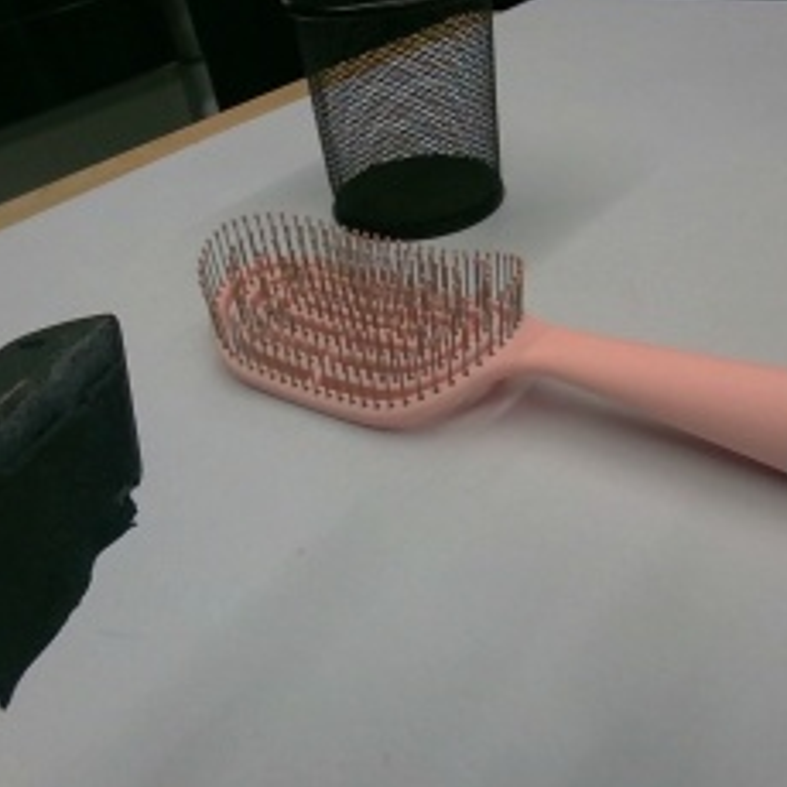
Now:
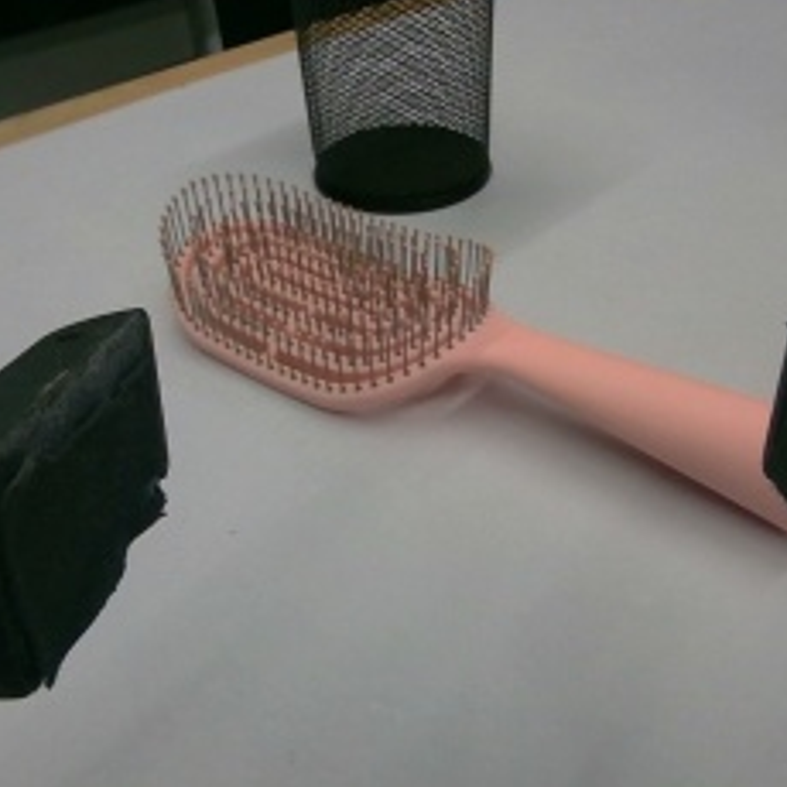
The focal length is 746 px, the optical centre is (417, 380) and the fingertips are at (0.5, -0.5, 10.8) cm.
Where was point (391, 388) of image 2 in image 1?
[438, 399]
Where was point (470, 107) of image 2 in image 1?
[479, 132]
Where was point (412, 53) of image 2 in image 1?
[419, 85]
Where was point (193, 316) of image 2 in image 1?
[236, 352]
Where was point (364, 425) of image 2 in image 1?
[413, 439]
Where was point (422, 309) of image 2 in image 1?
[458, 322]
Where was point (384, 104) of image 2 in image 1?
[396, 137]
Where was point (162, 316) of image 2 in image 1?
[204, 354]
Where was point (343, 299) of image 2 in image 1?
[381, 321]
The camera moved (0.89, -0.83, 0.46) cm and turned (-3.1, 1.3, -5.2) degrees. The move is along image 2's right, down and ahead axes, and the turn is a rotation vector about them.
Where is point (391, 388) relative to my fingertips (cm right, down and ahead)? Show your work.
In image 1: (438, 399)
Lens distortion: small
With the camera's turn undone = (438, 399) rotated by (3.1, -1.3, 5.2) degrees = (421, 360)
Shift in x = 421 − 391 = 30 px
Pixels from centre = 421 − 417 = 4 px
Depth = (focal length × move right − pixels from centre × move ahead) / shift = (746 × 0.89 − 4 × 0.46) / 30 = (663.94 − 1.84) / 30 = 662.1 / 30 = 22.1 cm
Right of the camera = (x − centre x) × depth / focal length = (391 − 417) × 22.1 / 746 = -0.8 cm
Down from the camera = (y − centre y) × depth / focal length = (388 − 380) × 22.1 / 746 = 0.2 cm
From the fingertips = (right, down, depth) − fingertips = (-0.8, 0.2, 22.1) − (0.5, -0.5, 10.8) = (-1.3, 0.7, 11.3) cm
Between the fingers? no
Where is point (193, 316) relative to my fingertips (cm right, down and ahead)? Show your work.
In image 1: (236, 352)
Lens distortion: small
With the camera's turn undone = (236, 352) rotated by (3.1, -1.3, 5.2) degrees = (222, 294)
Shift in x = 222 − 193 = 29 px
Pixels from centre = 222 − 417 = -195 px
Depth = (focal length × move right − pixels from centre × move ahead) / shift = (746 × 0.89 − (-195) × 0.46) / 29 = (663.94 − (-89.7)) / 29 = 753.64 / 29 = 26.0 cm
Right of the camera = (x − centre x) × depth / focal length = (193 − 417) × 26.0 / 746 = -7.8 cm
Down from the camera = (y − centre y) × depth / focal length = (316 − 380) × 26.0 / 746 = -2.2 cm
From the fingertips = (right, down, depth) − fingertips = (-7.8, -2.2, 26.0) − (0.5, -0.5, 10.8) = (-8.3, -1.7, 15.2) cm
Between the fingers? no
